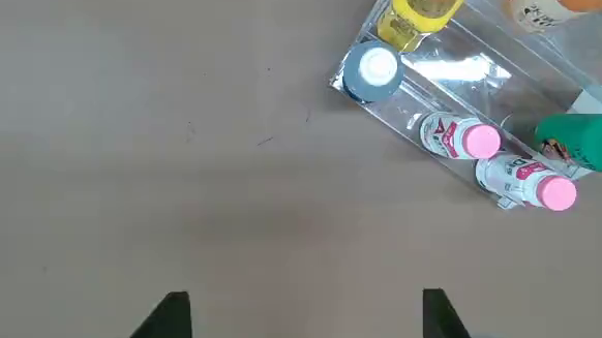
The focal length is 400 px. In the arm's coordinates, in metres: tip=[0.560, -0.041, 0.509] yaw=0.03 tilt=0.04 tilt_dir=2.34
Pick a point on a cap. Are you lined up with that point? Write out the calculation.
Cap: at (557, 192)
Where the gripper would land: (335, 158)
Gap right in the picture ≈ 0.257 m
Gap up in the picture ≈ -0.021 m
Picture right, in the arm's axes = (cos(yaw), sin(yaw)) = (cos(0.03), sin(0.03)) = (1.000, 0.030)
Picture up, in the arm's axes = (-sin(yaw), cos(yaw)) = (-0.030, 1.000)
Move = gap right × picture right + gap up × picture up = 0.257 × (1.000, 0.030) + (-0.021) × (-0.030, 1.000) = (0.258, -0.013) m
New position = tip + move = (0.560, -0.041) + (0.258, -0.013) = (0.818, -0.054) m
Distance to move = √(0.258² + (-0.013)²) = 0.258 m
Lined up (within 0.02 m)? 0.258 ≥ 0.02, so no
